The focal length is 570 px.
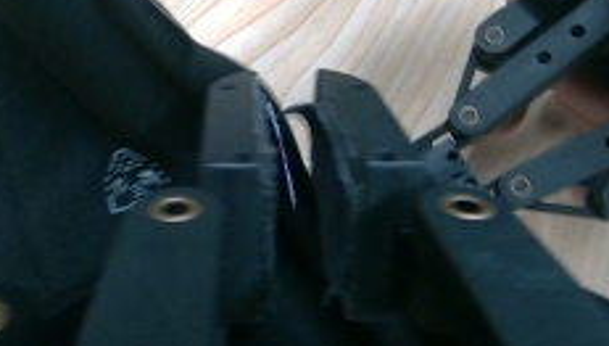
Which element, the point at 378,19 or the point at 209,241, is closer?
the point at 209,241

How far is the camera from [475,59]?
0.159 metres

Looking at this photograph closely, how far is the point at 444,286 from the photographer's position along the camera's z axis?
70 millimetres

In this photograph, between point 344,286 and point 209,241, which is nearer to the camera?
point 209,241

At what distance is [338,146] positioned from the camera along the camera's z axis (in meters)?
0.094

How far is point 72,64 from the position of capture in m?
0.143

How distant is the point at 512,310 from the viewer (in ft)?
0.197

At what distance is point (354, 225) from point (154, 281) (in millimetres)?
35

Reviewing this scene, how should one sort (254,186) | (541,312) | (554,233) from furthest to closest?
(554,233) > (254,186) > (541,312)

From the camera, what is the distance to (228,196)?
0.270 ft

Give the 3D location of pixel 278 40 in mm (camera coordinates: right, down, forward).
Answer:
(-10, -50, 215)

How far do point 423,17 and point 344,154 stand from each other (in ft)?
0.614

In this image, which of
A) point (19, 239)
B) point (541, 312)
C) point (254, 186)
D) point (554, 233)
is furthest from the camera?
point (554, 233)

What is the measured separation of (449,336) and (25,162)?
4.64 inches

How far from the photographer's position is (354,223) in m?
0.087

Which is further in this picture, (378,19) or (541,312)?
(378,19)

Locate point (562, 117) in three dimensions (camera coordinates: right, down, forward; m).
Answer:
(0.113, -0.025, 0.263)

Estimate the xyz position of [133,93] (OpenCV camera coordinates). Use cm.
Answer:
(-4.5, -2.1, 14.6)

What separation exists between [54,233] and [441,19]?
19.7 cm

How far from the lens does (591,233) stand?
0.777 ft

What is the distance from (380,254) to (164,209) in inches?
1.33

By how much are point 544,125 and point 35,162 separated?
8.15 inches

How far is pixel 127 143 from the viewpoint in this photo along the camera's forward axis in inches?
6.13
